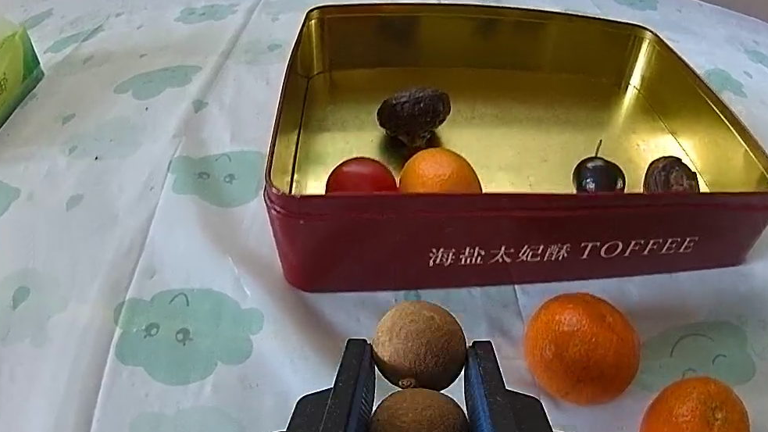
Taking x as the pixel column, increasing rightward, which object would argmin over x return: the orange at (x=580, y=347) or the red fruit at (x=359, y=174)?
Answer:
the red fruit
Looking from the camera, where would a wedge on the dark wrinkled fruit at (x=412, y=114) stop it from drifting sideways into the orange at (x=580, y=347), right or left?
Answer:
right
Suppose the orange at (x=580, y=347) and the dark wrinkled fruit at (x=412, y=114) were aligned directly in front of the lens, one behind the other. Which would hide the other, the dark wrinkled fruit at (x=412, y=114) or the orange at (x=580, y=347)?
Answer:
the orange
